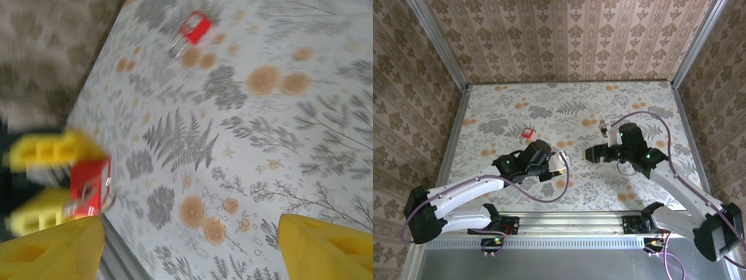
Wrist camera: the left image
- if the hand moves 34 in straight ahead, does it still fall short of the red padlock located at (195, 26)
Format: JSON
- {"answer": false}
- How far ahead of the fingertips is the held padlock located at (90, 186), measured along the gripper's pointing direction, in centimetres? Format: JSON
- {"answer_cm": 6.3}
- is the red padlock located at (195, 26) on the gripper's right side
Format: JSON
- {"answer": true}
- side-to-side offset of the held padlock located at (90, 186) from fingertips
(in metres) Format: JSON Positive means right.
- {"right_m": -0.070}
